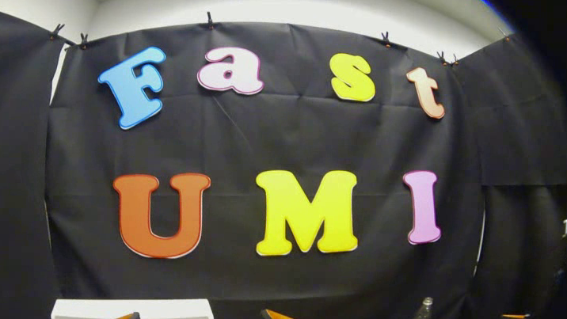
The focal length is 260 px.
how far apart the spot at pixel (348, 206) and the spot at pixel (50, 263)
1: 100.2 centimeters
2: 182.0 centimeters
3: 30.3 centimeters
4: 55.1 centimeters
=> 1
What is the depth value of the spot at pixel (348, 206)?
1: 79.5 centimeters
2: 51.0 centimeters
3: 21.0 centimeters
4: 32.8 centimeters
=> 1
Work out how far the spot at pixel (258, 131) is from the camera's viewpoint.
1: 129.9 centimeters
2: 79.7 centimeters
=> 2
Which has the larger distance to the camera, the spot at pixel (50, 263) or the spot at pixel (85, 73)?
1: the spot at pixel (50, 263)
2: the spot at pixel (85, 73)
=> 2
quick q: the spot at pixel (53, 229) under 20 centimeters from the cam?
1: No
2: Yes
=> 1
Is the spot at pixel (340, 165) or the spot at pixel (135, 210) the nearer one?
1: the spot at pixel (135, 210)
2: the spot at pixel (340, 165)
=> 1
Estimate, in the real 3D scene, the distance from the spot at pixel (340, 165) to the spot at pixel (135, 210).
1: 67.2 centimeters
2: 146.4 centimeters
=> 1
Taking depth into account, what's the distance between the spot at pixel (258, 131) and the spot at pixel (53, 229)?
1: 78.4 centimeters
2: 130.3 centimeters
=> 1
